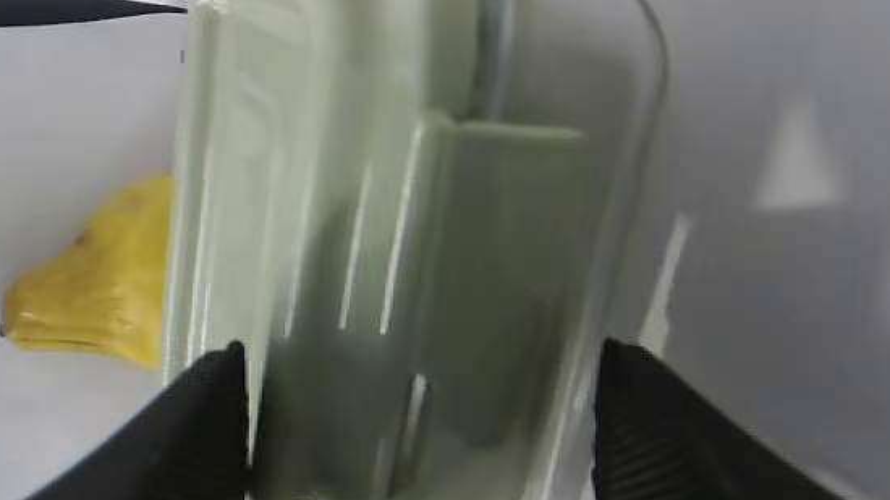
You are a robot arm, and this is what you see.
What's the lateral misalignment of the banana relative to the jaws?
Left: 10.4 cm.
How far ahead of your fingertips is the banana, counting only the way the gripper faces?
~13.3 cm.
